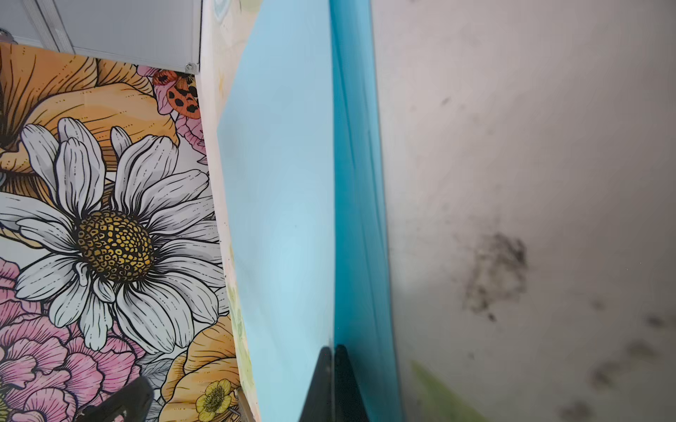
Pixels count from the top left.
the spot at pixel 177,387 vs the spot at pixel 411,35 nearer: the spot at pixel 411,35
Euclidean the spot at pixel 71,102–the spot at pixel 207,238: 10 inches
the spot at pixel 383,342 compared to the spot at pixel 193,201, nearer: the spot at pixel 383,342
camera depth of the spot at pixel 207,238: 16 inches
